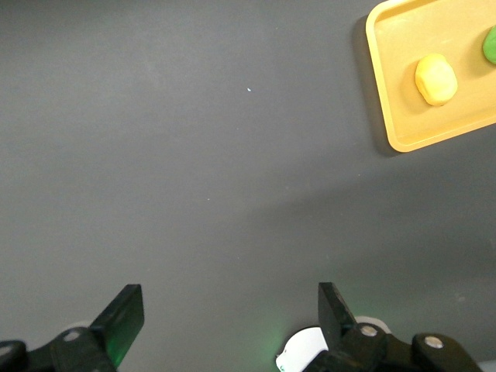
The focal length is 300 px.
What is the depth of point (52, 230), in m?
0.62
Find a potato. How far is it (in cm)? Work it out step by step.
Position in the image: (435, 78)
Edge pixels: (421, 58), (449, 99)
Size in pixels = √((449 - 421)² + (99 - 58)²) = 50 px
True size ≈ 8.7 cm
Distance from the camera = focal length · true size / size in pixels = 300 · 8.7 / 50 = 52.2 cm
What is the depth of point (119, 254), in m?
0.64
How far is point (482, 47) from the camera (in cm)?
54.6
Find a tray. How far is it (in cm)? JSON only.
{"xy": [403, 139], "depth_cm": 58.2}
